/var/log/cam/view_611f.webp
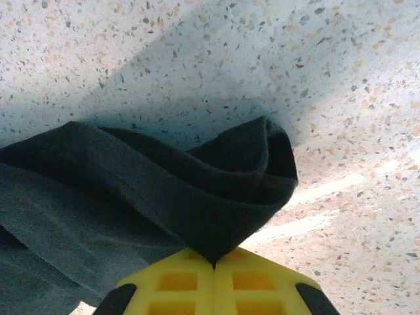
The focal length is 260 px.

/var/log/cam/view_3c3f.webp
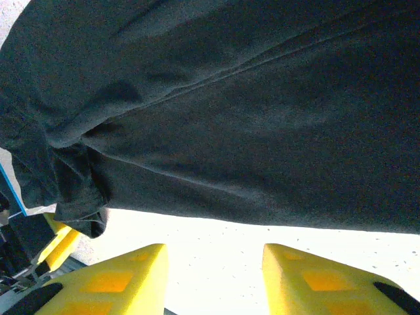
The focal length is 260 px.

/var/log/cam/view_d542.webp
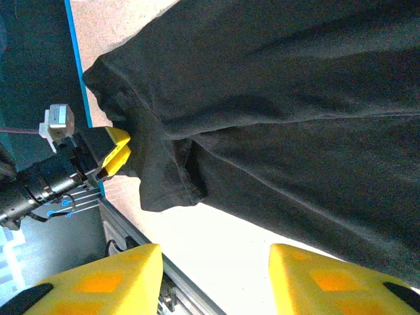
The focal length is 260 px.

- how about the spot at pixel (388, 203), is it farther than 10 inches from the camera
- no
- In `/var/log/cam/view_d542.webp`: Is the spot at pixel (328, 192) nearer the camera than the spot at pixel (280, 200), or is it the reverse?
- Going with the spot at pixel (328, 192).
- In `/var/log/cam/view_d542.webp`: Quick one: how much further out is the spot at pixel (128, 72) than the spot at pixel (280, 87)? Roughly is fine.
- About 6 inches further away.
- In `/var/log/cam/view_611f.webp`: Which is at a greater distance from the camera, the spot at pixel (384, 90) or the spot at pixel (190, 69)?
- The spot at pixel (190, 69) is farther.
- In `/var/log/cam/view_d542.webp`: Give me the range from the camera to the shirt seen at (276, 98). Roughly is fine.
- Roughly 8 inches from the viewpoint.
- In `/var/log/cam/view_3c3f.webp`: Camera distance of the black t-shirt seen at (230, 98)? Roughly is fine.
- 6 inches from the camera.
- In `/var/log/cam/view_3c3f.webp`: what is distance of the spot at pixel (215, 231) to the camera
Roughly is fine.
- Looks like 9 inches.
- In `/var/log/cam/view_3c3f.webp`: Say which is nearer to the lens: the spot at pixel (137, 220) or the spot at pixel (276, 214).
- The spot at pixel (276, 214) is nearer the lens.
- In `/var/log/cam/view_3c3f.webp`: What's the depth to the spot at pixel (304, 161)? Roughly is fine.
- Roughly 6 inches.
